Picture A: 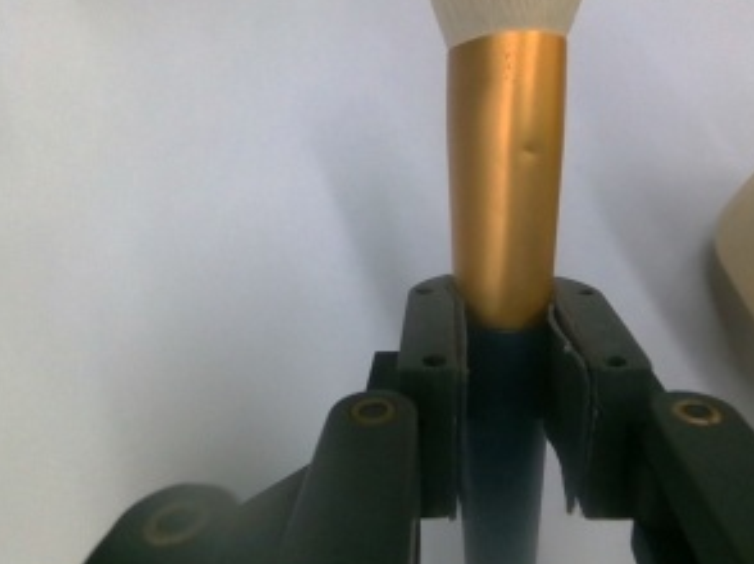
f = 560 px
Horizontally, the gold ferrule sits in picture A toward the right.
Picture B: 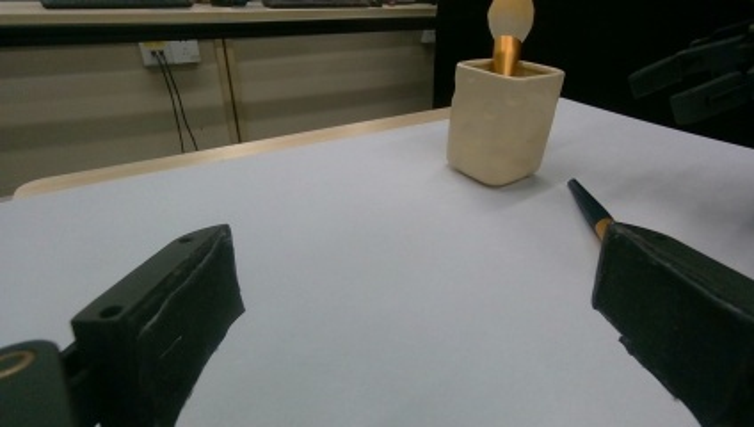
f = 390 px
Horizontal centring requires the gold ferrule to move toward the left.
